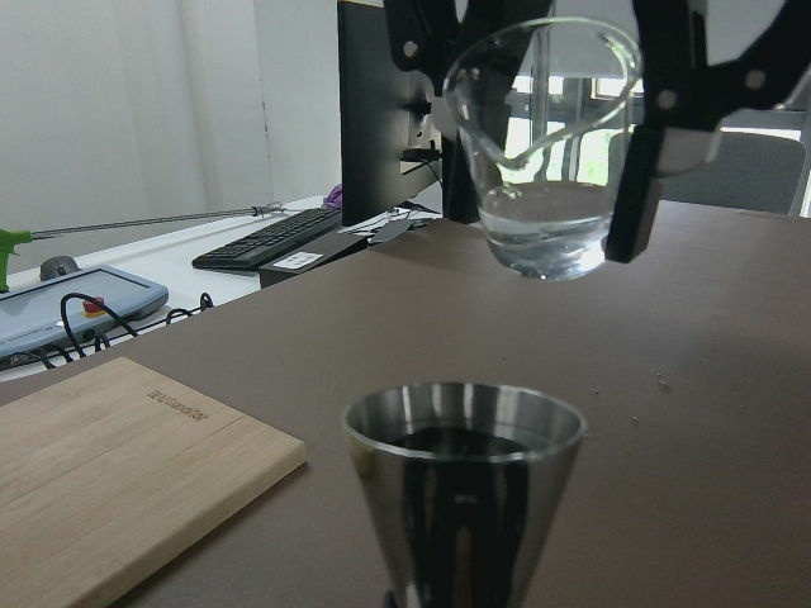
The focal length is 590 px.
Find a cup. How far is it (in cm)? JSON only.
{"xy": [463, 465], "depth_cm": 11.5}
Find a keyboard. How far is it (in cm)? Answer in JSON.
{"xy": [262, 246], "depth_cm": 118.8}
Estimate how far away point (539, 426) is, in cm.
14.7
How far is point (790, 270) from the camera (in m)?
0.795
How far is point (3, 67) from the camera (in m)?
2.123
